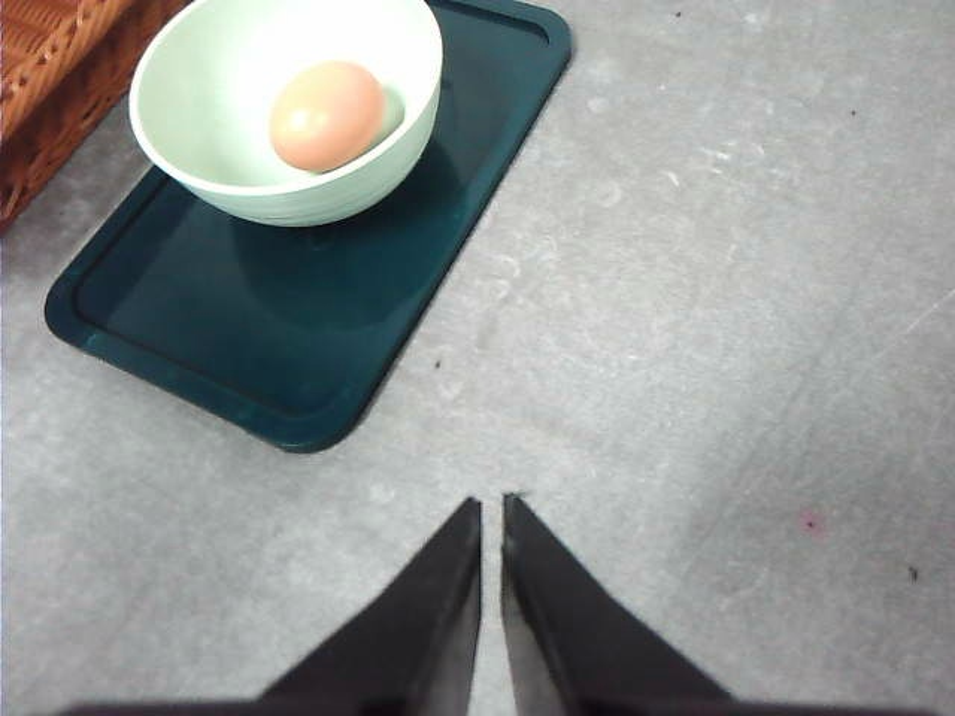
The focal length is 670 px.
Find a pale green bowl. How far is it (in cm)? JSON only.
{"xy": [211, 78], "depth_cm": 31.2}
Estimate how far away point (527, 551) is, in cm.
10.1
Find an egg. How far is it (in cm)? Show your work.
Location: (326, 118)
Edges: (283, 159), (370, 73)
Apparent span = sqrt((370 - 283)**2 + (159 - 73)**2) = 122 px
Physical span ~ 5.6 cm
Depth = focal length * physical span / apparent span = 670 * 5.6 / 122 = 30.8 cm
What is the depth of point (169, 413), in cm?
29.0
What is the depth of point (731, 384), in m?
0.278
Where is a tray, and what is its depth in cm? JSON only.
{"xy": [273, 327], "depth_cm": 29.9}
